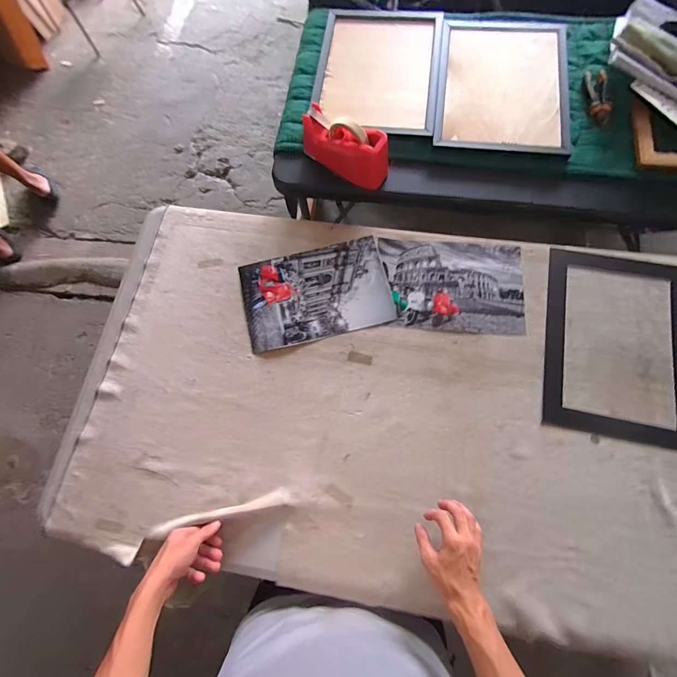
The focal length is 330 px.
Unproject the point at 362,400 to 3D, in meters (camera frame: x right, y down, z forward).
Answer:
(0.047, 0.120, 0.639)

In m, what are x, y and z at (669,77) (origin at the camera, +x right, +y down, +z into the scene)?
(0.754, -0.593, 0.753)

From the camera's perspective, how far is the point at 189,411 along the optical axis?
2.121 ft

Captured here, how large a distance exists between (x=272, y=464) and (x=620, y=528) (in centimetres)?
60.1

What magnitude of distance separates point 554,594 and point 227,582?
111.8 cm

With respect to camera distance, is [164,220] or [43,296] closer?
[164,220]

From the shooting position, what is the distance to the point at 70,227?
176.2 centimetres

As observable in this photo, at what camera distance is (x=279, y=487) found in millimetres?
597

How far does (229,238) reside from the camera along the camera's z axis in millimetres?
748

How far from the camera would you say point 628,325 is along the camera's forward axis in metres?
0.656

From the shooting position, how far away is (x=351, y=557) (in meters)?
0.558

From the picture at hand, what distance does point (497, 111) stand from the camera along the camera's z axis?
2.604 ft

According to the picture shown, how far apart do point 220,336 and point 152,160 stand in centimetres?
172.2

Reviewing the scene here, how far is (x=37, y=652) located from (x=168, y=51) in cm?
327.3

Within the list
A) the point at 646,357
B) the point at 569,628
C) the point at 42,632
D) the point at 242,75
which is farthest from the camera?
the point at 242,75

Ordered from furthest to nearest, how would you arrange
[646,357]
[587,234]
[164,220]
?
1. [587,234]
2. [164,220]
3. [646,357]

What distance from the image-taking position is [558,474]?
0.584 m

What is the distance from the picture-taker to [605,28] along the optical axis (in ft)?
2.780

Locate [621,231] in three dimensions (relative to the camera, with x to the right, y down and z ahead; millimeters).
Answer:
(980, -371, 1144)

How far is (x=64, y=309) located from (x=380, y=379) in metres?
1.735

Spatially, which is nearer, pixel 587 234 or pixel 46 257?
pixel 587 234

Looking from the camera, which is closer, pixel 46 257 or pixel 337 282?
pixel 337 282

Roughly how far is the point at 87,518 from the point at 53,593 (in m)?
1.467
